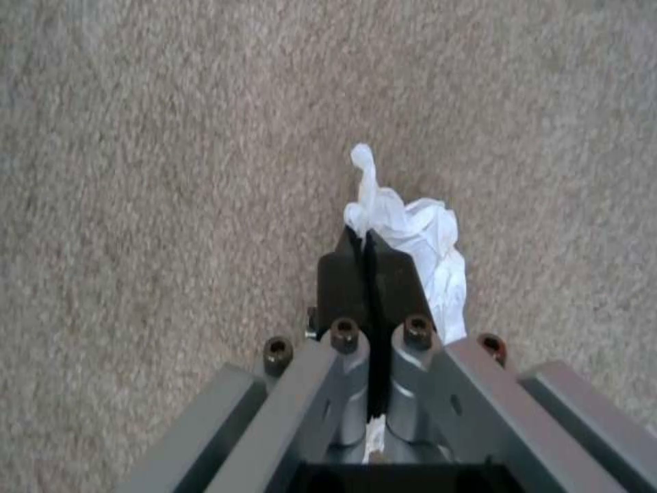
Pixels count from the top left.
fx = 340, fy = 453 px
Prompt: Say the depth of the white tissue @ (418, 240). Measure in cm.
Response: 13.0

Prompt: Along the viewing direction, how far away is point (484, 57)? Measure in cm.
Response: 14.0

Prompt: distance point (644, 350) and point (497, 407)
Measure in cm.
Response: 13.8

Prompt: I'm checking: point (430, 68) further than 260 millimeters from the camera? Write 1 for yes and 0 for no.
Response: 0

